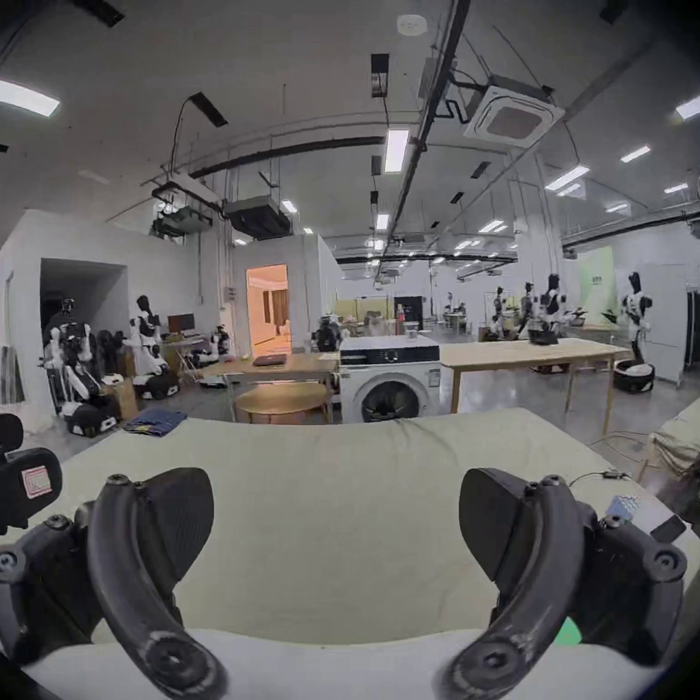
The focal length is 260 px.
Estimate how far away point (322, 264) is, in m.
6.495
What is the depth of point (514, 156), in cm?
424.4
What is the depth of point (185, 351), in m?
4.283
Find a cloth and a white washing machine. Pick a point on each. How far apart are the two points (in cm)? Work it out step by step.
Cloth: pixel (154, 421), depth: about 100.4 cm
White washing machine: pixel (391, 375), depth: about 141.9 cm
Difference in the image plane: about 118.6 cm
Depth difference = 141.9 - 100.4 = 41.5 cm
Distance = sqrt(difference in the image plane^2 + depth difference^2) = sqrt(118.6^2 + 41.5^2) = 125.7 cm
